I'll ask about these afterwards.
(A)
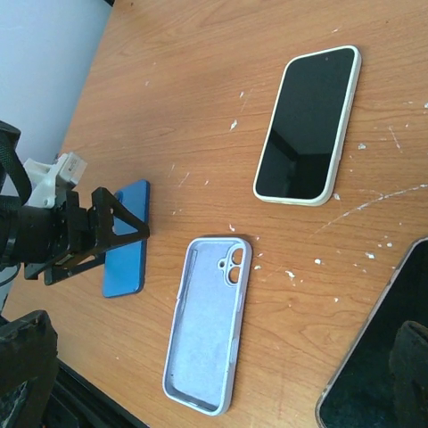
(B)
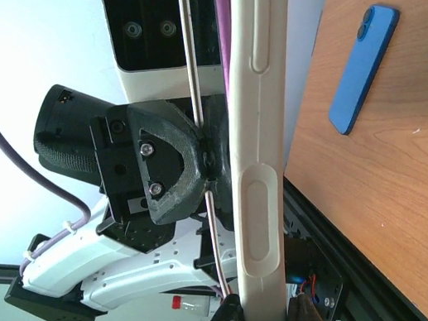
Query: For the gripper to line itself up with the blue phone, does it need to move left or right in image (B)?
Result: Right.
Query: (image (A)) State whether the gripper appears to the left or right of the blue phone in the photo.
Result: Right.
